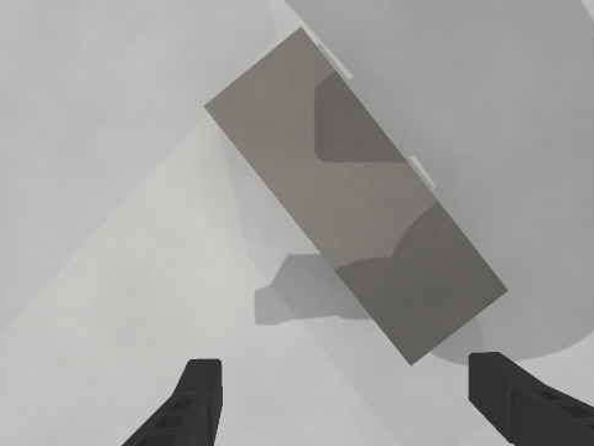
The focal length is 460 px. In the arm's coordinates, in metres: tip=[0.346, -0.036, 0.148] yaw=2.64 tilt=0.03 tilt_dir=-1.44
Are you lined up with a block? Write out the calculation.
Block: pixel (355, 196)
Where the gripper would land: (323, 322)
Offset right in the image ≈ 0.009 m
Offset up in the image ≈ 0.056 m
Image right, in the arm's axes = (cos(yaw), sin(yaw)) = (cos(2.64), sin(2.64)) = (-0.877, 0.481)
Image up, in the arm's axes = (-sin(yaw), cos(yaw)) = (-0.481, -0.877)
Move = offset right · image right + offset up · image up = 0.009 · (-0.877, 0.481) + 0.056 · (-0.481, -0.877) = (-0.035, -0.045) m
Target = tip + move = (0.346, -0.036) + (-0.035, -0.045) = (0.311, -0.081) m
Distance to move = √((-0.035)² + (-0.045)²) = 0.057 m
Lined up (within 0.02 m)? 0.057 ≥ 0.02, so no
